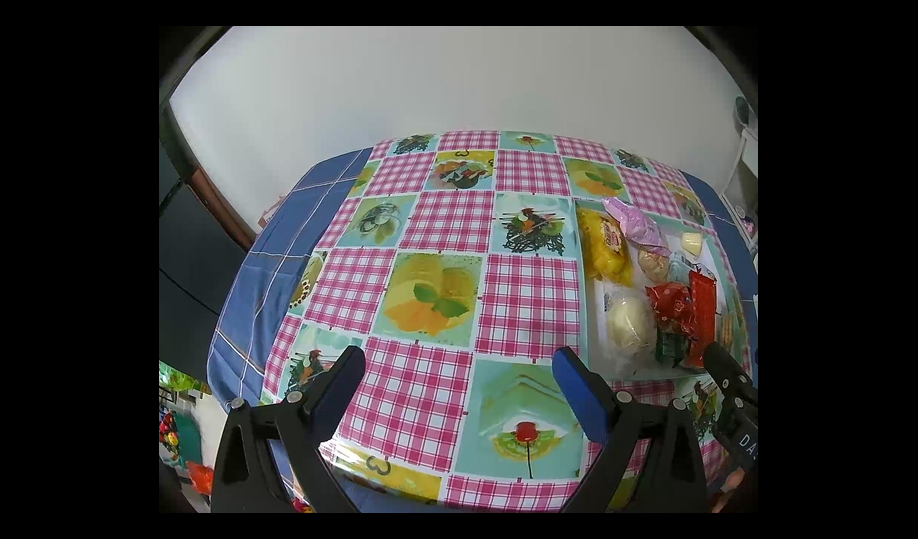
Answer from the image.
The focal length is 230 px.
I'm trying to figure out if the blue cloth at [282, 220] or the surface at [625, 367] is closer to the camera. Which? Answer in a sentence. The nearer one is the surface at [625, 367].
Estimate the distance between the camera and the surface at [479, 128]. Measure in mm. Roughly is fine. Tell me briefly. About 434 mm from the camera.
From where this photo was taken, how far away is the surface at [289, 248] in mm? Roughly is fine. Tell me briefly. Estimated at 370 mm.
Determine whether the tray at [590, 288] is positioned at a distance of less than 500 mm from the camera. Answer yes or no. Yes
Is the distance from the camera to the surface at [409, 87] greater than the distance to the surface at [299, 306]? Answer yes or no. Yes
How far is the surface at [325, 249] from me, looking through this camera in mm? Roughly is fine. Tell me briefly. Roughly 340 mm from the viewpoint.
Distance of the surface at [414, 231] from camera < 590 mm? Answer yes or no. Yes
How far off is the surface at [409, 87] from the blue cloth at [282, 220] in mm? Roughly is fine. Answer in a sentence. My estimate is 441 mm.
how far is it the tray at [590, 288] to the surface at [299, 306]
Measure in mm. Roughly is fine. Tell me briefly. approx 402 mm
